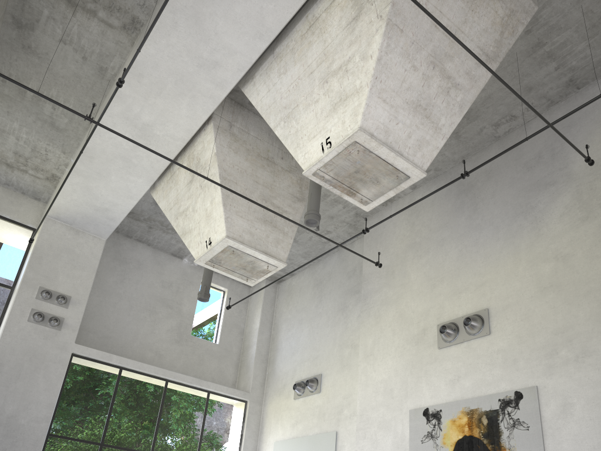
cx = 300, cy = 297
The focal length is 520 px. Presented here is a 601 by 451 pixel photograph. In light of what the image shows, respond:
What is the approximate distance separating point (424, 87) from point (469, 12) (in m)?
1.03

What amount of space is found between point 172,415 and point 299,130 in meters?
27.7

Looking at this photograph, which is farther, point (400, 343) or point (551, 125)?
point (400, 343)

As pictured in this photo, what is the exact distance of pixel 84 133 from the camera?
10.3m

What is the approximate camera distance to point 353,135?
20.1ft

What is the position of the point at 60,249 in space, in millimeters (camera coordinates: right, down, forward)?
(-5478, -1079, 11749)

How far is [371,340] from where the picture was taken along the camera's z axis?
34.2ft

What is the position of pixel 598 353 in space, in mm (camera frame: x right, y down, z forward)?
(3875, 736, 6707)

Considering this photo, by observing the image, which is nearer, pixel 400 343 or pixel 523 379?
pixel 523 379

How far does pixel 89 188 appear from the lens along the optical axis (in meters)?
10.7

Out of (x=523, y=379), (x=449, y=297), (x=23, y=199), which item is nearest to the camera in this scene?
(x=523, y=379)

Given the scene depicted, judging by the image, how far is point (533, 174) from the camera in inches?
336

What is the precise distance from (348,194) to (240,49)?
2.64 m

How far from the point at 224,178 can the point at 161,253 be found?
6309 mm

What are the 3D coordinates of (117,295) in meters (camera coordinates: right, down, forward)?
(-4.65, -0.04, 13.07)

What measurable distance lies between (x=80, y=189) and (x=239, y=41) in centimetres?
527

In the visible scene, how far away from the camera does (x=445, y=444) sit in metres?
8.10

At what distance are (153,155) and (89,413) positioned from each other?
2228 cm

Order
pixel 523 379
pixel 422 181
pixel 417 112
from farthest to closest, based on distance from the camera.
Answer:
pixel 422 181
pixel 523 379
pixel 417 112

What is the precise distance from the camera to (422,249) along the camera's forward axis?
10.1m

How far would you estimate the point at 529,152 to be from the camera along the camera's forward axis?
878 cm

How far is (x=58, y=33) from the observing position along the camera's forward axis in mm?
8296

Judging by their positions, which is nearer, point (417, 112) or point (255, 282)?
point (417, 112)
